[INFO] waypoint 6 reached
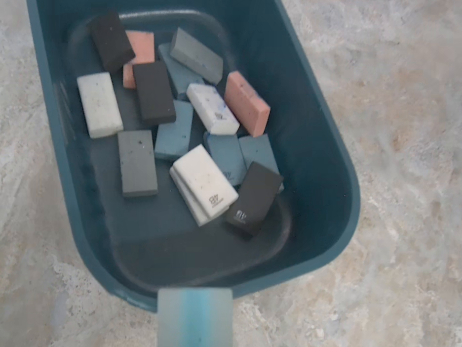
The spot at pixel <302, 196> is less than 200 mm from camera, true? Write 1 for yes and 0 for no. 0
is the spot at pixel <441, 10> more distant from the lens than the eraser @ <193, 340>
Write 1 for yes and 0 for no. 1
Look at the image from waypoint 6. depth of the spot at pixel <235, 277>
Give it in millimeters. The picture puts the spot at pixel <235, 277> at a depth of 221 mm.
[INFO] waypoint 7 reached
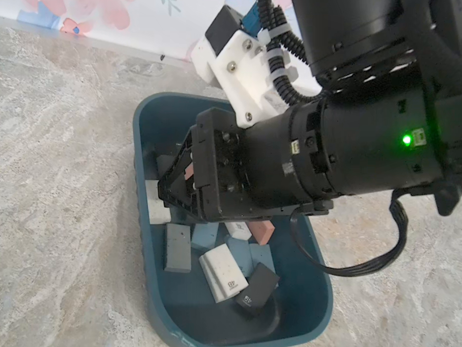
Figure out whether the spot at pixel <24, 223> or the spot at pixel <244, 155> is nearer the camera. Between the spot at pixel <24, 223> and the spot at pixel <244, 155>, the nearer to the camera turns out to be the spot at pixel <244, 155>.
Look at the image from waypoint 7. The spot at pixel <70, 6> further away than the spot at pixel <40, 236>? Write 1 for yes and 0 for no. 1
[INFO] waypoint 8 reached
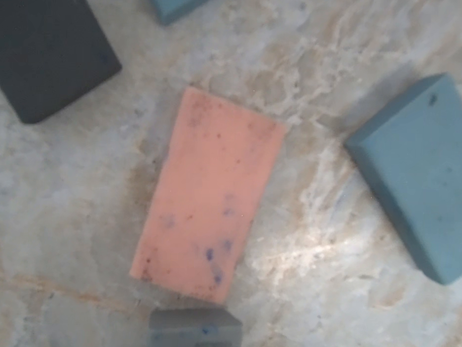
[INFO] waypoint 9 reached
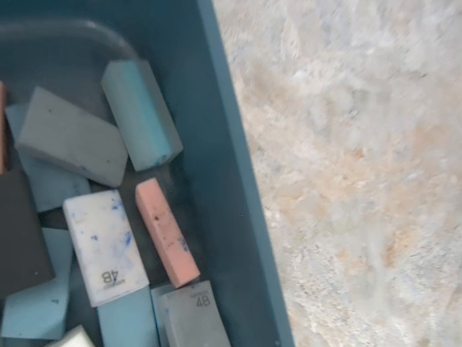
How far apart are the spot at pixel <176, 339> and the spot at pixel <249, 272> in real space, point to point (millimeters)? The spot at pixel <176, 339> and the spot at pixel <249, 272> sit about 43 mm from each other.
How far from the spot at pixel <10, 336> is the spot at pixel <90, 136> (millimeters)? The straight-line distance between the spot at pixel <90, 136> and the spot at pixel <10, 336> is 85 mm.
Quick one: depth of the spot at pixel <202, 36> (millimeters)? The spot at pixel <202, 36> lies at roughly 117 mm from the camera.
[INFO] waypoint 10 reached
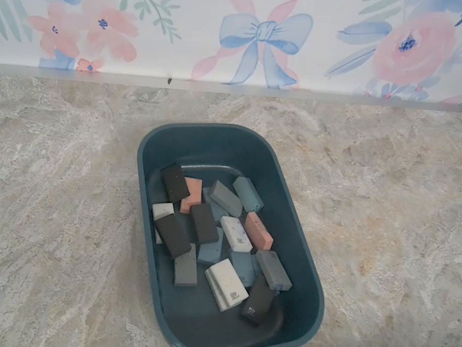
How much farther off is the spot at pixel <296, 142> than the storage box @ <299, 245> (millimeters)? The range offset of the spot at pixel <296, 142> beyond the storage box @ <299, 245> is 174 mm.
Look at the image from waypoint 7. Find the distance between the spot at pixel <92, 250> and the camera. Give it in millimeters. The picture puts the spot at pixel <92, 250> at a depth of 287 mm.
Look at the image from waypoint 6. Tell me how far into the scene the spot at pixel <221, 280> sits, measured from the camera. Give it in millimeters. The camera is separated from the spot at pixel <221, 280> by 219 mm.
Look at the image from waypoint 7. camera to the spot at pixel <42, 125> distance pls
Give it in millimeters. The spot at pixel <42, 125> is at a depth of 338 mm.
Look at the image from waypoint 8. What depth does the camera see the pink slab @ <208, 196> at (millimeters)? Relative to the camera, the pink slab @ <208, 196> sits at a depth of 77 mm.
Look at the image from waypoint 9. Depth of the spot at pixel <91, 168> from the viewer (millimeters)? The depth of the spot at pixel <91, 168> is 138 mm.
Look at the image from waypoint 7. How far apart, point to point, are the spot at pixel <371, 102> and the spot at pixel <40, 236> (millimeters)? The Euclidean distance from the spot at pixel <371, 102> to the spot at pixel <40, 236> measures 270 mm.
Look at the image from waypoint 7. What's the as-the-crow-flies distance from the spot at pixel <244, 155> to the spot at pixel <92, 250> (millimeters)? In the real scene, the spot at pixel <244, 155> and the spot at pixel <92, 250> are separated by 168 mm, point to point.
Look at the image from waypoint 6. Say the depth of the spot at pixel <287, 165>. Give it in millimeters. The spot at pixel <287, 165> appears at a camera distance of 256 mm.
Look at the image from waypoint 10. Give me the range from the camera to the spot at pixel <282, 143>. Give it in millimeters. The spot at pixel <282, 143> sits 519 mm from the camera.
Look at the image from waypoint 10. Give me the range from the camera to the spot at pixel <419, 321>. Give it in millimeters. Along the camera's viewing axis, the spot at pixel <419, 321> is 416 mm out.
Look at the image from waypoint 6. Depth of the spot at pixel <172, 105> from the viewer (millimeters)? The spot at pixel <172, 105> appears at a camera distance of 241 mm.
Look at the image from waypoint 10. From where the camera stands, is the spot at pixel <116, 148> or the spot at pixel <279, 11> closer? The nearer to the camera, of the spot at pixel <116, 148> and the spot at pixel <279, 11>, is the spot at pixel <116, 148>.
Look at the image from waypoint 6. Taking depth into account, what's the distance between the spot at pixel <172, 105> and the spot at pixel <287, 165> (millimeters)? The straight-line distance between the spot at pixel <172, 105> and the spot at pixel <287, 165> is 94 mm.
